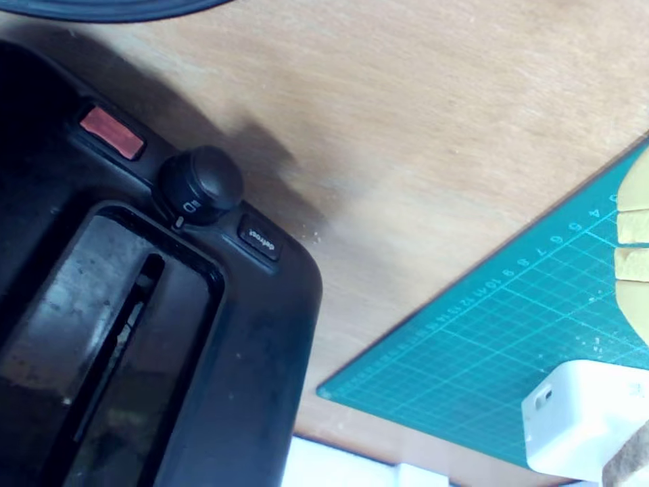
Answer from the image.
[INFO] sensor-to-point at (211,21) distance: 24.5 centimeters
[INFO] farthest of the point at (576,281) and the toaster seen at (90,284): The point at (576,281)
[INFO] deeper of the point at (147,340) and the point at (467,129): The point at (467,129)
[INFO] the point at (585,355) depth: 39.8 centimeters
[INFO] distance from camera to the point at (389,131): 27.4 centimeters
